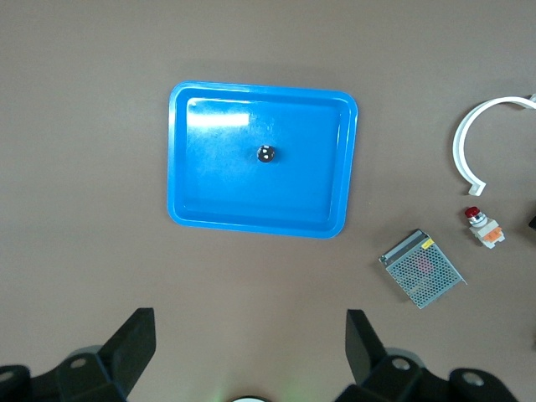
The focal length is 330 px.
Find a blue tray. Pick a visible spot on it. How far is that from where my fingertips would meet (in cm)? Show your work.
Where the fingertips would meet: at (250, 327), depth ≈ 16.4 cm
Blue tray: at (224, 186), depth ≈ 62.6 cm
Ahead = object depth − fingertip depth = 62.6 − 16.4 = 46.2 cm
Right of the fingertips ≈ -7.9 cm
Down from the fingertips ≈ -9.7 cm
Straight-line distance = √(ahead² + right² + down²) = √(46.2² + (-7.9)² + (-9.7)²) = 47.9 cm
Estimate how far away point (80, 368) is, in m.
0.102
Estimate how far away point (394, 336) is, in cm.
66.7
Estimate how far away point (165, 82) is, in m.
0.596
